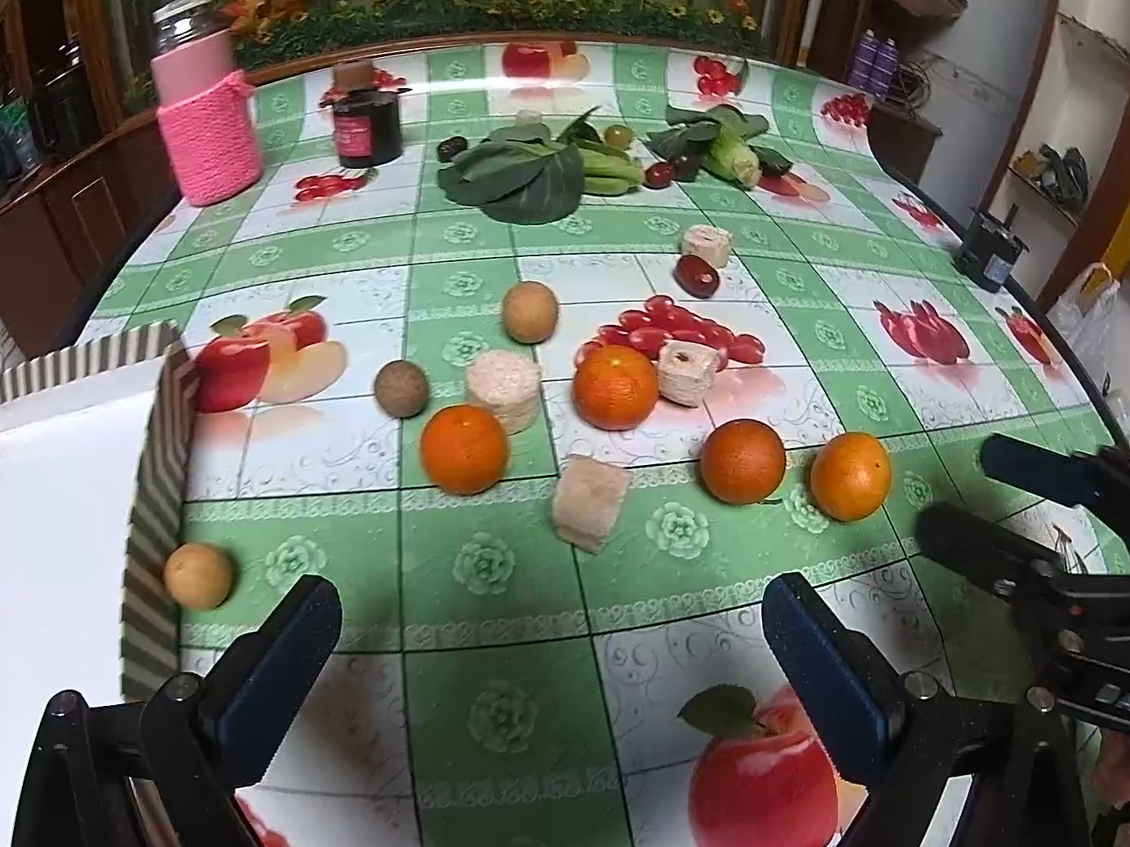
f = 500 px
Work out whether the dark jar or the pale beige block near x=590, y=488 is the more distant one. The dark jar
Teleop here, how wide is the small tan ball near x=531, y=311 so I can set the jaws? 2.4 cm
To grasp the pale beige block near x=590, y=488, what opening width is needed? 2.0 cm
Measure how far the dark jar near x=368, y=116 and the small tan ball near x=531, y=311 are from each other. 25.2 cm
